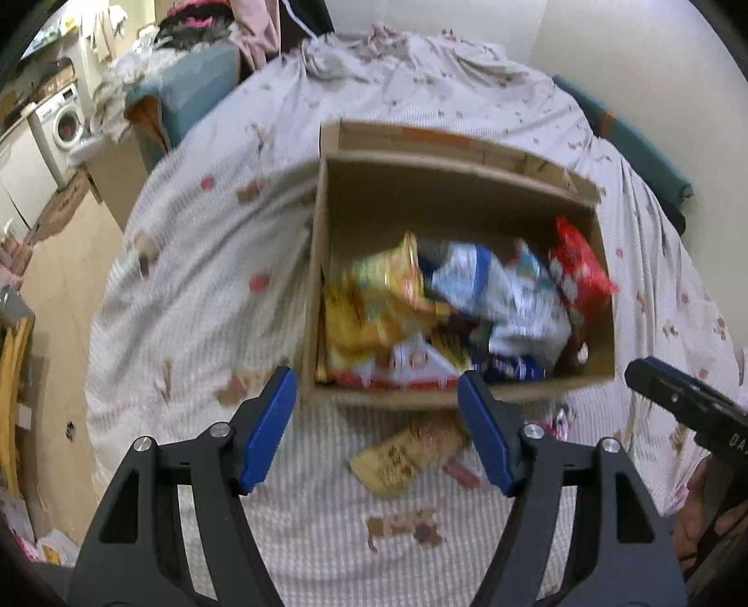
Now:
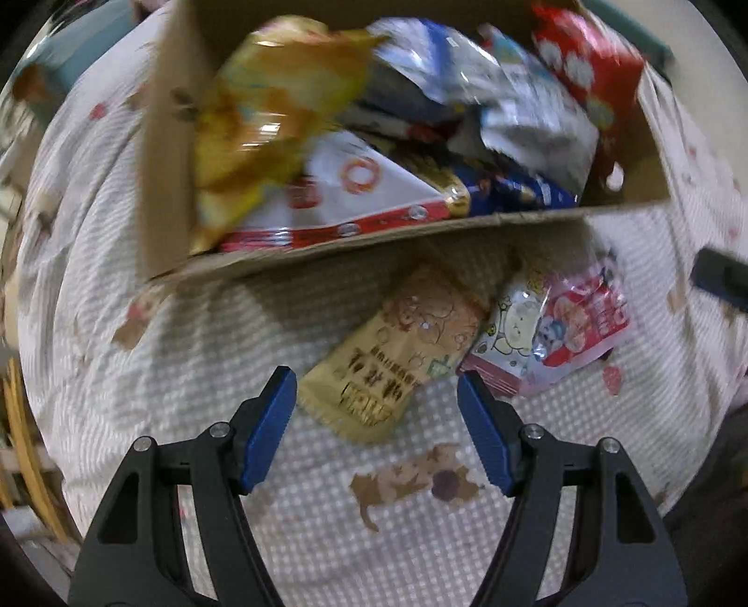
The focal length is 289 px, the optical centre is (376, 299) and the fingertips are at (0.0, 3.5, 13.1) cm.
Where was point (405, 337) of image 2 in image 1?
[419, 443]
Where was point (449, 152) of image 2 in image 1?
[469, 340]
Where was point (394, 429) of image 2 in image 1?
[400, 494]
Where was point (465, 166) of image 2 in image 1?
[476, 350]
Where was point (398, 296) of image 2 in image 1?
[420, 420]
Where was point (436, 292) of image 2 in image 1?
[441, 421]
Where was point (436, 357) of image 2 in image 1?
[433, 457]
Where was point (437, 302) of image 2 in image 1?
[441, 426]
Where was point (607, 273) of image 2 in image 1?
[557, 422]
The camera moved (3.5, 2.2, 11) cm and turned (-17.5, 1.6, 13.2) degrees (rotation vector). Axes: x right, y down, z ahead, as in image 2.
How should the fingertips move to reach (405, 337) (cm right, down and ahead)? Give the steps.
In image 1: (419, 443)
Lens distortion: too large to triangulate
Depth by eye ≈ 13.8 cm
Right of the camera = (x − centre x) × depth ÷ focal length = (405 − 376) × 13.8 ÷ 289 = 1.4 cm
Down from the camera = (y − centre y) × depth ÷ focal length = (337 − 299) × 13.8 ÷ 289 = 1.8 cm
From the fingertips = (right, down, depth) − fingertips = (1.4, 1.8, 13.8) − (0.0, 3.5, 13.1) = (1.4, -1.7, 0.7) cm
Between the fingers? maybe
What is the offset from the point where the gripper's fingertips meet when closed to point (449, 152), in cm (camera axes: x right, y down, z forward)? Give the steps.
In image 1: (469, 340)
Lens distortion: too large to triangulate
Depth by eye ≈ 14.5 cm
Right of the camera ≈ 4.1 cm
Down from the camera ≈ -8.4 cm
From the fingertips = (right, down, depth) − fingertips = (4.1, -8.4, 14.5) − (0.0, 3.5, 13.1) = (4.1, -11.9, 1.4) cm
Between the fingers? no
